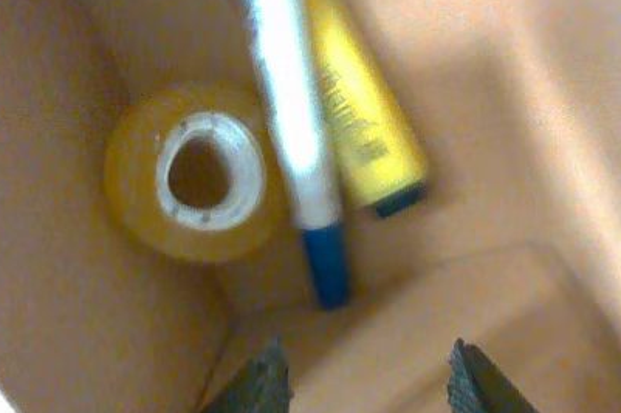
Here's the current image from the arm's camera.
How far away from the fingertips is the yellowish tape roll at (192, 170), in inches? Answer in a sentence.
The gap between the jaw tips and the yellowish tape roll at (192, 170) is about 3.7 in.
